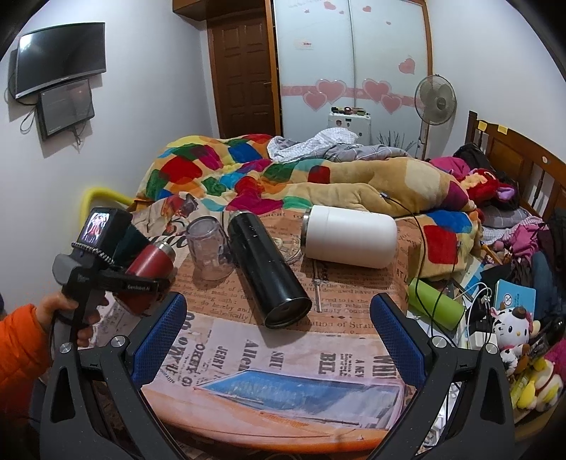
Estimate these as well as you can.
What's the z-distance of the surface at (333, 246) from the camera (metres)? Round it. 0.30
What's the z-distance of the surface at (379, 277) from the camera (metres)? Round it. 0.31
Camera-to-surface at (440, 104) range (metres)? Round it. 1.07
